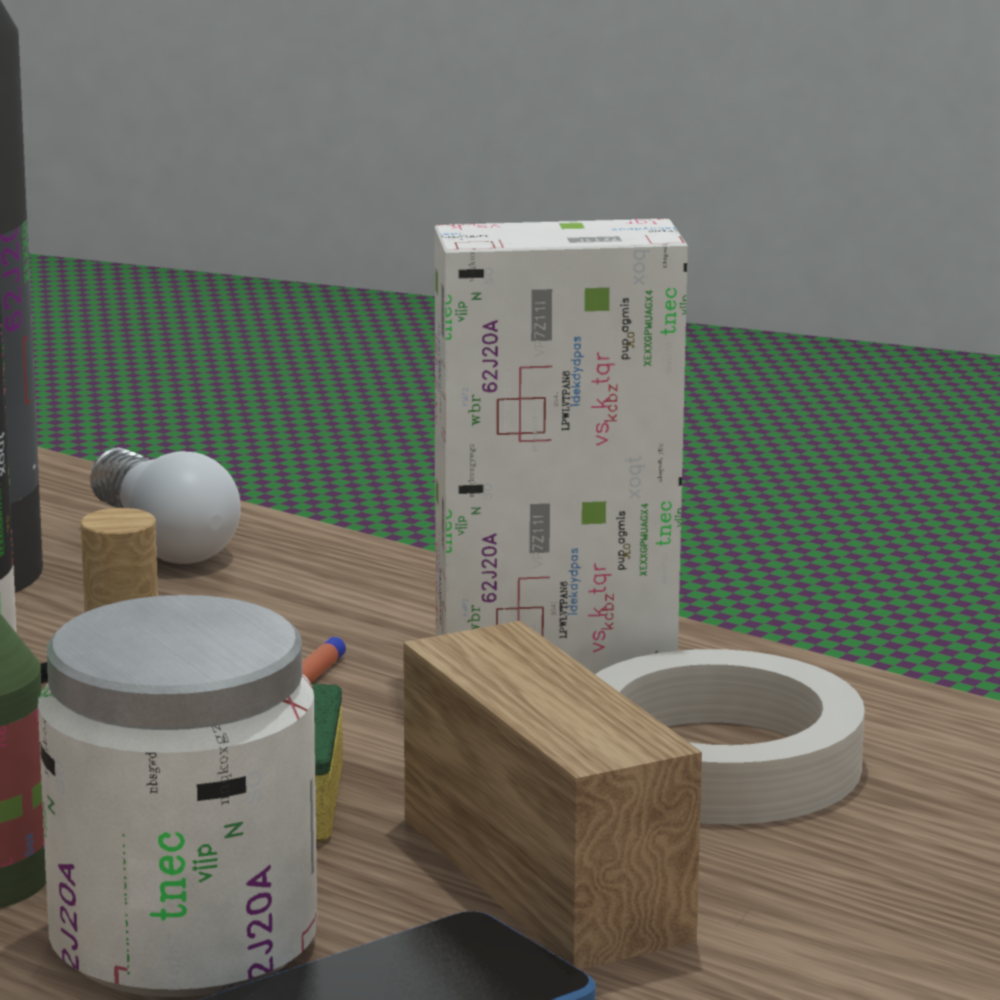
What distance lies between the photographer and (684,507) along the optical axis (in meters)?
3.424

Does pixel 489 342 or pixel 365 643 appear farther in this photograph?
pixel 365 643

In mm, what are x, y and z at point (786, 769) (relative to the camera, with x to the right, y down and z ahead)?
(102, 96, 1150)

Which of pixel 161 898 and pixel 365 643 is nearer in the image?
pixel 161 898

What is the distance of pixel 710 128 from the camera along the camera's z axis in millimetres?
3986

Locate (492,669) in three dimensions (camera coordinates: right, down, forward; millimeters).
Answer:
(-3, 58, 1109)

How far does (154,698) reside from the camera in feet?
3.257

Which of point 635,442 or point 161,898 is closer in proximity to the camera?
point 161,898

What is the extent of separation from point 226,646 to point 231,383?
9.253ft

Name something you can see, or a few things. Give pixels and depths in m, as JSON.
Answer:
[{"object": "bulb", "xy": [175, 499], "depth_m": 1.370}]

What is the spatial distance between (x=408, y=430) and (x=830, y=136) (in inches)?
26.71

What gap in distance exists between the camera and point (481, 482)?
1221mm

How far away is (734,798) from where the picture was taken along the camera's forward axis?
1.149 metres

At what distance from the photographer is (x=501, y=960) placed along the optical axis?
1037mm

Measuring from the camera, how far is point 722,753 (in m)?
1.152

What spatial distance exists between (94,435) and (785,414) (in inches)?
31.03

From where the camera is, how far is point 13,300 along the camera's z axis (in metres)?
1.328

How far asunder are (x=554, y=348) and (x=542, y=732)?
19.8 centimetres
